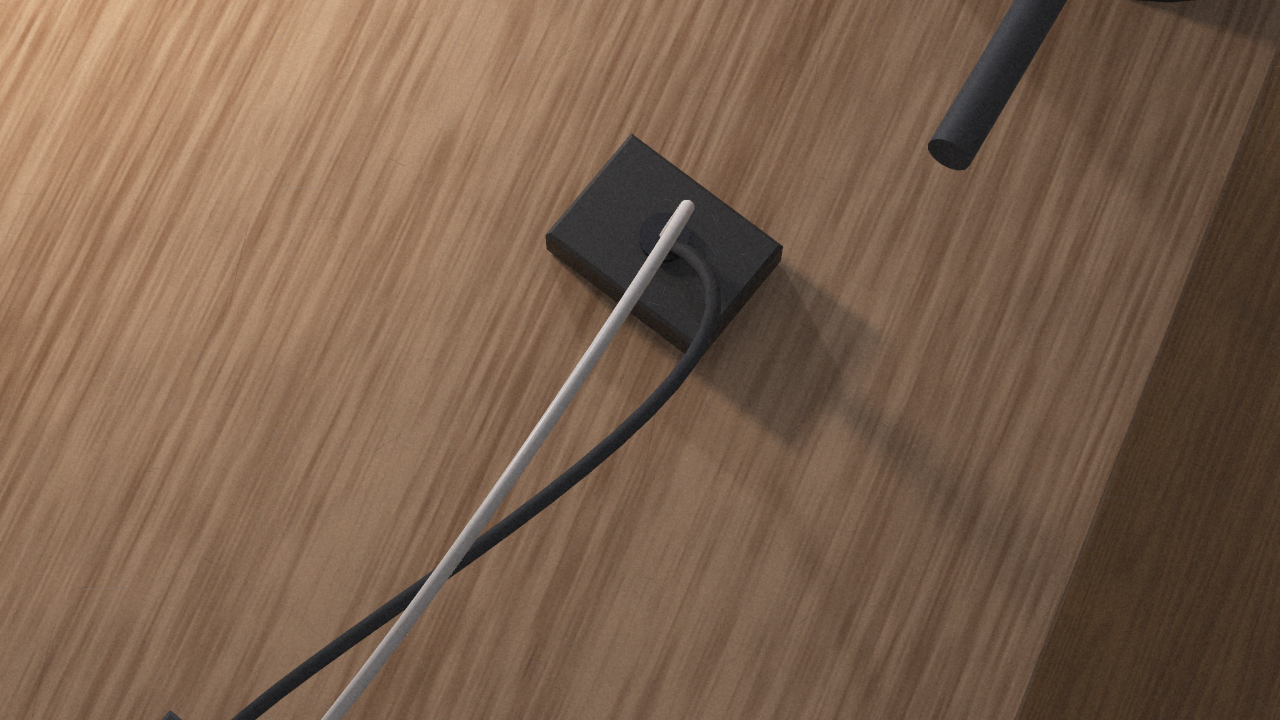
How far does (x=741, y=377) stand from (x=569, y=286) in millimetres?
99

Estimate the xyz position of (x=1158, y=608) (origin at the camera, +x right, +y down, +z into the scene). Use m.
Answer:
(0.406, 0.195, 2.485)

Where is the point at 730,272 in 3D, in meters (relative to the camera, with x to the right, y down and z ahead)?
(0.045, -0.043, 1.574)

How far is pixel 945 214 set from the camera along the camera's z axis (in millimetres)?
1611

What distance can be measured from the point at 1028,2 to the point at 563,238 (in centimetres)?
25.8

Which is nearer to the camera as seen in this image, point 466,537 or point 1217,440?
point 466,537

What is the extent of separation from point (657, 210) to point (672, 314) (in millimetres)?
55

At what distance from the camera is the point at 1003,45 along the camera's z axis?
4.901 ft

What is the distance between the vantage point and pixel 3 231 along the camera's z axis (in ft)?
5.271

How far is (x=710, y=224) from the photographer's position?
158.1 cm

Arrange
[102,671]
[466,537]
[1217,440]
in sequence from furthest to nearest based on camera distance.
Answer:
[1217,440], [102,671], [466,537]

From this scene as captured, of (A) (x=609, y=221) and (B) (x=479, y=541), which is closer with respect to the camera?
(B) (x=479, y=541)

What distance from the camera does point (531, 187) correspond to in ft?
5.297

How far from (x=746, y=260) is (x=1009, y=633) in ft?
0.737

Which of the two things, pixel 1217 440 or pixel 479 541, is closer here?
pixel 479 541

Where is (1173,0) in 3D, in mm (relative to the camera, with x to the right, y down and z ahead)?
(276, -186, 1643)

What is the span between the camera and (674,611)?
1.552 m

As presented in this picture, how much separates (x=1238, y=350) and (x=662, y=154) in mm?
1042

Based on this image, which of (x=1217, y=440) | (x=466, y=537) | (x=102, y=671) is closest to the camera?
(x=466, y=537)

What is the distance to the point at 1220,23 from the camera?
5.387 ft

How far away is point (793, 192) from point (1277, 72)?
3.627 feet

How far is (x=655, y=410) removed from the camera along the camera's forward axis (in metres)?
1.400

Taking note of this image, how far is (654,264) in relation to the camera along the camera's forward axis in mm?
1406
